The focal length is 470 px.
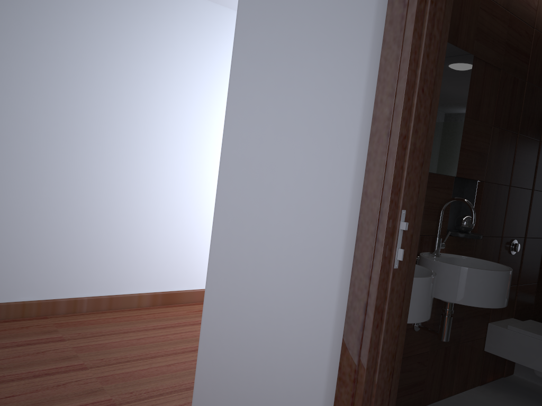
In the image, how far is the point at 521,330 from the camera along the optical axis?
277 centimetres

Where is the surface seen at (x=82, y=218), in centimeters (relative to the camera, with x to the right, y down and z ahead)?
(-134, 11, 334)

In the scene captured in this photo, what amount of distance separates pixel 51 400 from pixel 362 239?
5.99 ft

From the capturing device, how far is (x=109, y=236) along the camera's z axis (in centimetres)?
347

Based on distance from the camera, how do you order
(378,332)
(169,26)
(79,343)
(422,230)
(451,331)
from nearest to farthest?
(378,332)
(422,230)
(451,331)
(79,343)
(169,26)

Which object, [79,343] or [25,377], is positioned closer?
[25,377]

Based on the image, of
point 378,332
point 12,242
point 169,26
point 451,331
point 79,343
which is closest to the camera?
point 378,332

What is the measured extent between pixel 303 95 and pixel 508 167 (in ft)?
6.49

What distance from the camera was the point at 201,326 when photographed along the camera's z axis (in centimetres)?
175

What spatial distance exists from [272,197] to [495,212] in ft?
6.22

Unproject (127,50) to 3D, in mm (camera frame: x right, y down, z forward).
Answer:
(-1033, -1101, 3386)

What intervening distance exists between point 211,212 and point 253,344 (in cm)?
256

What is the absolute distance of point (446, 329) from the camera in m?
2.28

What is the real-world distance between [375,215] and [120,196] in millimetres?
2762

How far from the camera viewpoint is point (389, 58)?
108 centimetres

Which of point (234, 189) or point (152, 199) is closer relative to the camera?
point (234, 189)

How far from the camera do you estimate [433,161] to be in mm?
2331

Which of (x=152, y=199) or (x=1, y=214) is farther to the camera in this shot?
(x=152, y=199)

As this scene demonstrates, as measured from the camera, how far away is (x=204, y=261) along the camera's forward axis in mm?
4007

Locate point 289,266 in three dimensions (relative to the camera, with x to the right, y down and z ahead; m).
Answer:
(0.06, 0.19, 1.39)

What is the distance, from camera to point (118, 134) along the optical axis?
342 cm

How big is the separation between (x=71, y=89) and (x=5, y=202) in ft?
2.84

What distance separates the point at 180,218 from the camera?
3.82m
